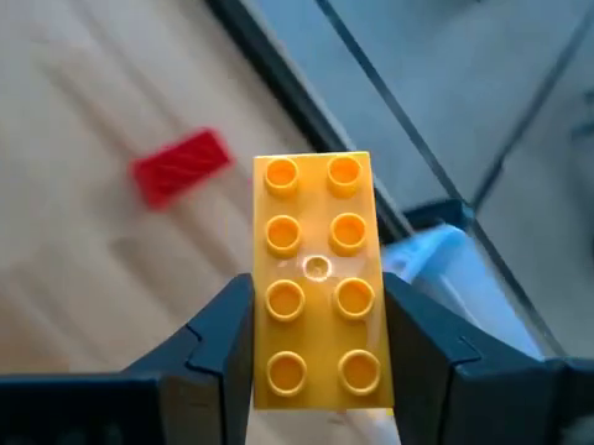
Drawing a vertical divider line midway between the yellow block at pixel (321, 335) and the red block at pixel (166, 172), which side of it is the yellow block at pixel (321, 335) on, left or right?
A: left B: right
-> B
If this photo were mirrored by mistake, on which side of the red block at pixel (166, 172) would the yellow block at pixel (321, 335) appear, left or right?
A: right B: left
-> B
